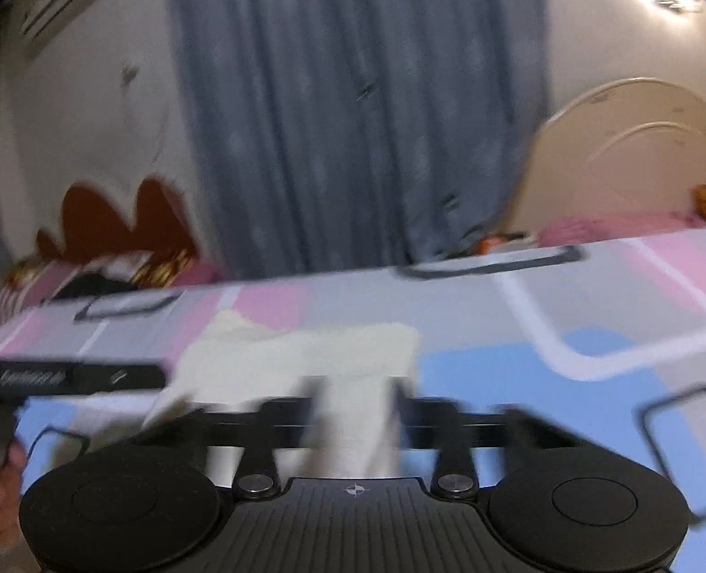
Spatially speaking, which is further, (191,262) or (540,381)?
(191,262)

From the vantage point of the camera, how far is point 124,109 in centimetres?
117.0

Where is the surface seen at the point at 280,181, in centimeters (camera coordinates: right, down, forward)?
(-26.6, -39.0, 119.8)

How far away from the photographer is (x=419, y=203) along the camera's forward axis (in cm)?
117.2

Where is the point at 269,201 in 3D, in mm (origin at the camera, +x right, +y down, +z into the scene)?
(-316, -325, 1227)

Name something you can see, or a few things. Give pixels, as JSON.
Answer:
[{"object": "cream garment", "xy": [309, 357]}]

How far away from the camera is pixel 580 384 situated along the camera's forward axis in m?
0.21

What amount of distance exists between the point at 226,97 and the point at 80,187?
101.9cm

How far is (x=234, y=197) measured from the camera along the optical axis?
125.1 cm

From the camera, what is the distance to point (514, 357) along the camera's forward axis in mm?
257

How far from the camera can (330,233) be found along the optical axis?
4.258 ft

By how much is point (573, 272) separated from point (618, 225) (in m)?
1.15

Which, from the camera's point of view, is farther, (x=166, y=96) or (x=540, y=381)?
(x=166, y=96)

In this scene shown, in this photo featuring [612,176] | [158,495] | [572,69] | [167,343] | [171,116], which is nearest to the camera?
[158,495]

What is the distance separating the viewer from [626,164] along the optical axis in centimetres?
101.7

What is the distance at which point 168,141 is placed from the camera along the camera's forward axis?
1.24m

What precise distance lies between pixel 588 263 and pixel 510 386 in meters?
0.24

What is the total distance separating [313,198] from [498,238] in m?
0.71
